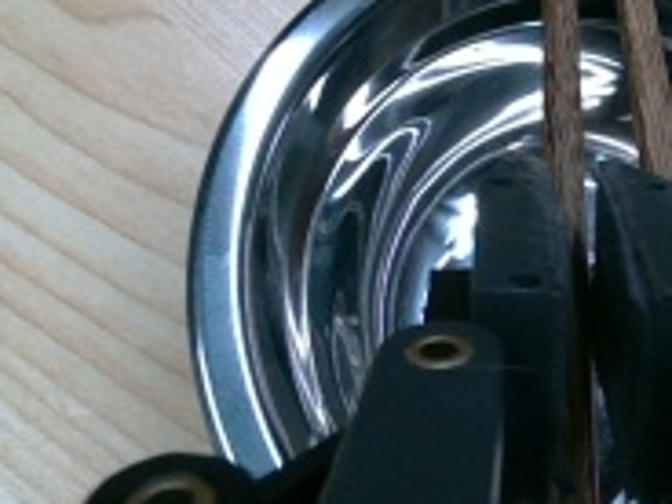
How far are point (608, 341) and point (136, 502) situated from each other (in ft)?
0.167

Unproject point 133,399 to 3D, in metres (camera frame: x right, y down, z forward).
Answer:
(-0.036, 0.027, 0.160)

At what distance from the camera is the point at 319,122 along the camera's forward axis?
12.9cm

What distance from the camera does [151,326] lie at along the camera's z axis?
165 mm

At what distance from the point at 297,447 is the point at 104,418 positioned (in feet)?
0.208

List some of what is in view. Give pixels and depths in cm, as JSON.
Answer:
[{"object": "shiny round steel bowl", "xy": [319, 188], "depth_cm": 13.1}]

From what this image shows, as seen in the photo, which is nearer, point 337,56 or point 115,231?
point 337,56

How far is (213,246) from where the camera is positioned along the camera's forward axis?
114mm

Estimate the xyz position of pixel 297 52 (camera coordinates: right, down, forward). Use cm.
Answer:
(-0.5, -3.1, 12.7)

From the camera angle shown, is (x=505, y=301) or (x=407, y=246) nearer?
(x=505, y=301)

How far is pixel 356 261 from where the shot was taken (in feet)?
0.471

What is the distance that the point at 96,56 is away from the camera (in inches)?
7.41

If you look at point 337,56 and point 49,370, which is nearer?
point 337,56

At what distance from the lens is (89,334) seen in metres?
0.165

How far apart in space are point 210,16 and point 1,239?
0.066 metres

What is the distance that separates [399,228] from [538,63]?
4.3 centimetres

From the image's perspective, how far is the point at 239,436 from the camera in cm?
10.5

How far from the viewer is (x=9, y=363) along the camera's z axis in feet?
0.535
